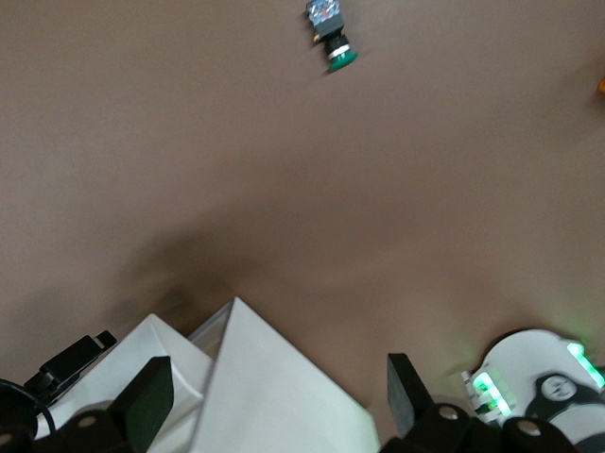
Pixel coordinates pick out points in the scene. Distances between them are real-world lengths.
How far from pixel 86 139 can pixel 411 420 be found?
537mm

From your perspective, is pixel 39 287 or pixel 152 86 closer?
pixel 152 86

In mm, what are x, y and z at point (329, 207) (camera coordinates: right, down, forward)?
(36, -30, 536)

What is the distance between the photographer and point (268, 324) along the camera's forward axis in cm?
61.0

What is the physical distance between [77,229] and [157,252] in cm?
12.1

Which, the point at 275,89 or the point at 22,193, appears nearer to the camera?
the point at 275,89

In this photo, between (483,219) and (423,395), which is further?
(483,219)

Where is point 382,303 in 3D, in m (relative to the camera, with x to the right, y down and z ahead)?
(0.127, 0.124, 0.599)

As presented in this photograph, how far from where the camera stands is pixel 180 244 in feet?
1.820

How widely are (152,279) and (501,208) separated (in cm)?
54.6

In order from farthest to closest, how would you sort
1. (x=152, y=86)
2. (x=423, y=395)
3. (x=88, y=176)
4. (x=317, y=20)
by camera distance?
(x=88, y=176) → (x=152, y=86) → (x=317, y=20) → (x=423, y=395)

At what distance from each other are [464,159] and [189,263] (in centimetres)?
43.5

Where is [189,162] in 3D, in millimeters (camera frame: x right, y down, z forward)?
(-161, -91, 509)

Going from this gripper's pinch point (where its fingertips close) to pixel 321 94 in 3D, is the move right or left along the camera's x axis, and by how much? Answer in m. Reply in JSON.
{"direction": "right", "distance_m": 0.033}

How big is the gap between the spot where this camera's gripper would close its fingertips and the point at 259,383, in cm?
34.2

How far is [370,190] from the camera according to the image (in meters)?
0.527

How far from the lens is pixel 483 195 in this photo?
0.533 m

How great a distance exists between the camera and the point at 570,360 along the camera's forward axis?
0.580 metres

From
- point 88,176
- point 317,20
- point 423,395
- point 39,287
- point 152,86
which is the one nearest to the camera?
point 423,395

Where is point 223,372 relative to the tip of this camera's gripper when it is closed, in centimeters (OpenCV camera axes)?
(-8.5, 11.1, 26.6)

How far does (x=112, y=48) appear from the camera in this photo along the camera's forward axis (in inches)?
17.90

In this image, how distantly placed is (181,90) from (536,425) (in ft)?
1.630

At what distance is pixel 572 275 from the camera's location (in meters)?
0.585

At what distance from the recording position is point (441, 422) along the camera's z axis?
0.329 ft

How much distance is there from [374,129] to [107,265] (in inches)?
17.78

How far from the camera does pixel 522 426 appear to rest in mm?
96

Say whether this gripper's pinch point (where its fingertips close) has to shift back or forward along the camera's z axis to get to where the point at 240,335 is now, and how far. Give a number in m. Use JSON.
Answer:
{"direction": "forward", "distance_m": 0.349}
